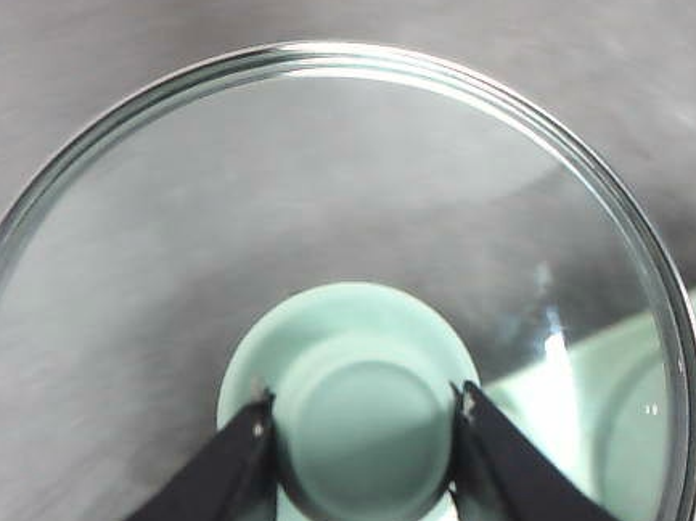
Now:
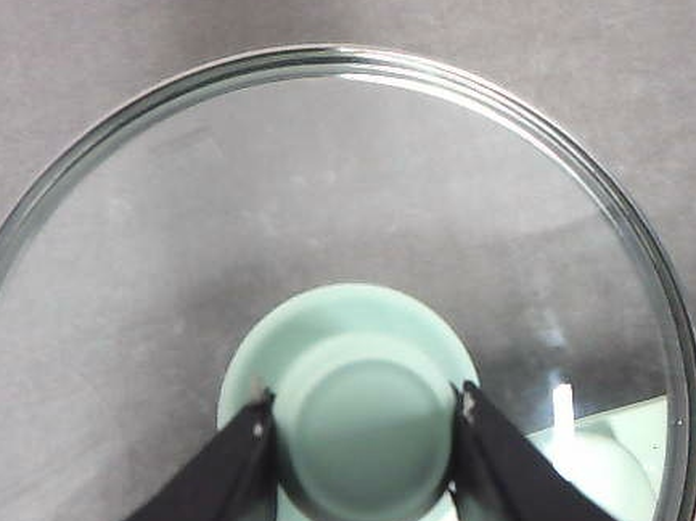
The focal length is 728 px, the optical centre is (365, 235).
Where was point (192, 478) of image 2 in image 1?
on the gripper
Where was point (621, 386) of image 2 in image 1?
[526, 355]
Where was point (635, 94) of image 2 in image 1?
[506, 56]
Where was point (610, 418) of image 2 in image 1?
[506, 392]
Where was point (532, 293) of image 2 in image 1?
[424, 275]
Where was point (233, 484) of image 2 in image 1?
on the gripper
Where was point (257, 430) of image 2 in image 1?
on the gripper
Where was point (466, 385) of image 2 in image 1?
on the gripper
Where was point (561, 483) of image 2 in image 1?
on the gripper
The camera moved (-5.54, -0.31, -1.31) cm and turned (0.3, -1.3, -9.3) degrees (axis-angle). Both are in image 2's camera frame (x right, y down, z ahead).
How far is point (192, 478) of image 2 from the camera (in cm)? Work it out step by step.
Same point in image 1: it moves with the camera, so can't triangulate
Depth by eye: about 9.0 cm
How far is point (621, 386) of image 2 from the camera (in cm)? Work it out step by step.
Same point in image 1: (526, 355)
Lens distortion: small
Corrected for the turn = (526, 355) rotated by (-0.3, 1.3, 9.3) degrees = (522, 385)
Disparity in x = 522 - 621 = -99 px
Pixels from centre = 522 - 365 = 157 px
Depth = (focal length * move right - pixels from centre * move ahead) / disparity = (728 * (-5.54) - 157 * (-1.31)) / (-99) = (-4033.12 - (-205.67)) / (-99) = -3827.45 / (-99) = 38.7 cm
